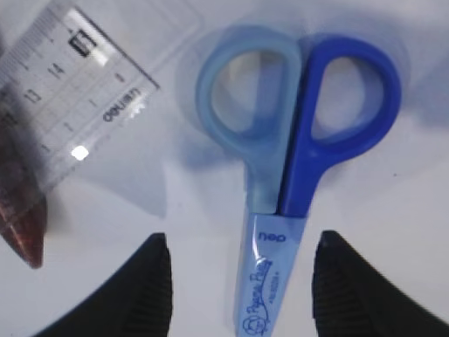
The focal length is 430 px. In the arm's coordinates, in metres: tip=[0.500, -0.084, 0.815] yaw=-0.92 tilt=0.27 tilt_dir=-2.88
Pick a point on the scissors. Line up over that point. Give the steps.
Scissors: pixel (288, 172)
Spot straight below the gripper: (243, 209)
Gap right in the picture ≈ 0.013 m
Gap up in the picture ≈ 0.015 m
Picture right, in the arm's axes = (cos(yaw), sin(yaw)) = (cos(-0.92), sin(-0.92)) = (0.606, -0.796)
Picture up, in the arm's axes = (-sin(yaw), cos(yaw)) = (0.796, 0.606)
Move = gap right × picture right + gap up × picture up = 0.013 × (0.606, -0.796) + 0.015 × (0.796, 0.606) = (0.020, -0.001) m
New position = tip + move = (0.500, -0.084) + (0.020, -0.001) = (0.520, -0.085) m
Distance to move = √(0.020² + (-0.001)²) = 0.02002 m
Lined up to begin with (within 0.02 m)? 0.02002 ≥ 0.02, so no
